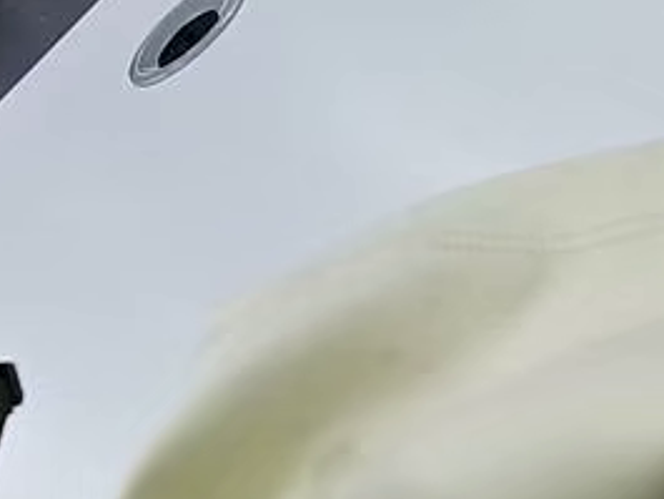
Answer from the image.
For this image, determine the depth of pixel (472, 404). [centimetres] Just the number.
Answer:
9.8
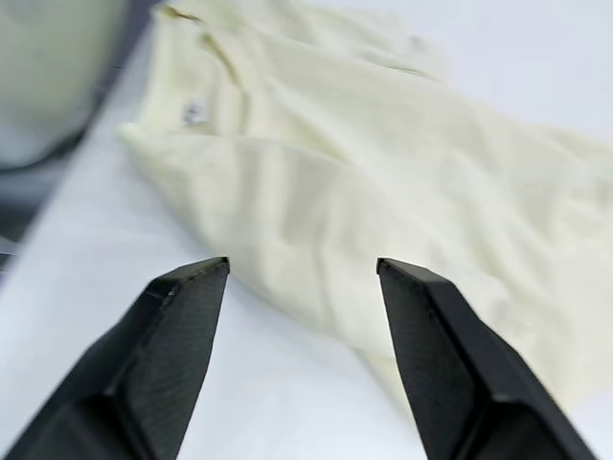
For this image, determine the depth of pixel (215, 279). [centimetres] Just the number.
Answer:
9.3
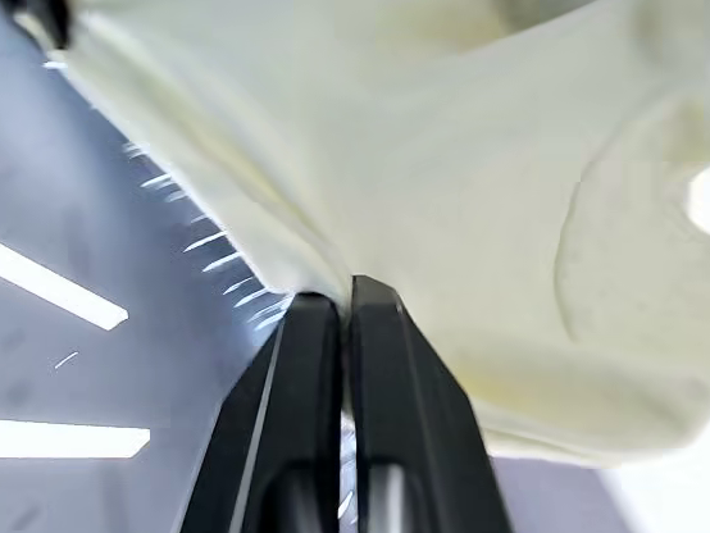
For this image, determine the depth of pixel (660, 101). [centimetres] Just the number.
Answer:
16.8
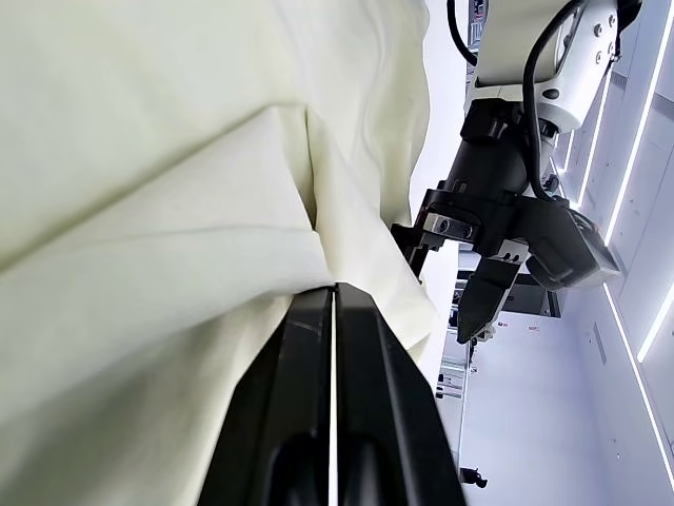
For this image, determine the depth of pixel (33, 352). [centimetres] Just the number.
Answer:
6.7
